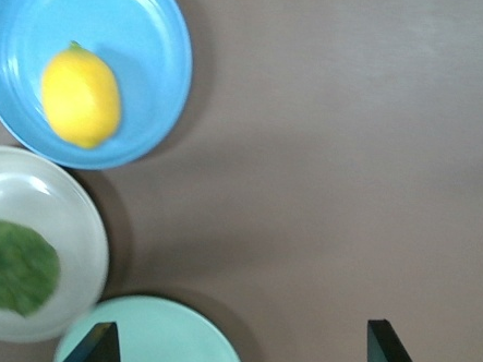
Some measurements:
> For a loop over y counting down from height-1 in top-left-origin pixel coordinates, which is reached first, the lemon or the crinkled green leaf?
The crinkled green leaf
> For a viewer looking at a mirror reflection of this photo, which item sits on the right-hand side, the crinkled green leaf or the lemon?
The crinkled green leaf
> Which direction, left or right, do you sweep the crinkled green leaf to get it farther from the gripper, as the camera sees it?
Left
